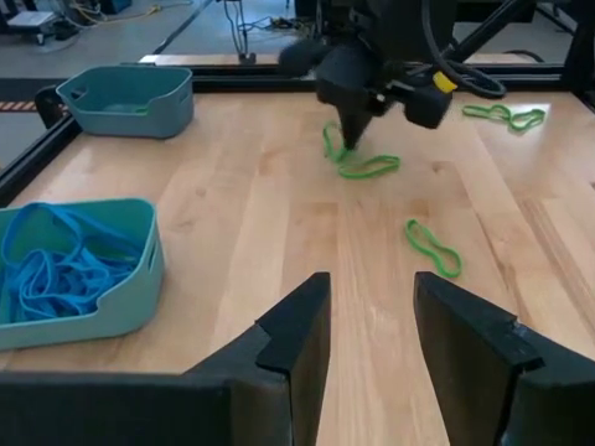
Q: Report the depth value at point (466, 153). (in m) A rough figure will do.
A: around 0.48 m
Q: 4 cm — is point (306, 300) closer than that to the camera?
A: no
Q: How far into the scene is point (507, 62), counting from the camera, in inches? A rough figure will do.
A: around 26 in
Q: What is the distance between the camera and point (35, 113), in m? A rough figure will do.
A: around 2.70 m
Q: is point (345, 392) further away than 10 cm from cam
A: yes
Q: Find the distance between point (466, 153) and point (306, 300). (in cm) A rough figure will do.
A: around 45 cm
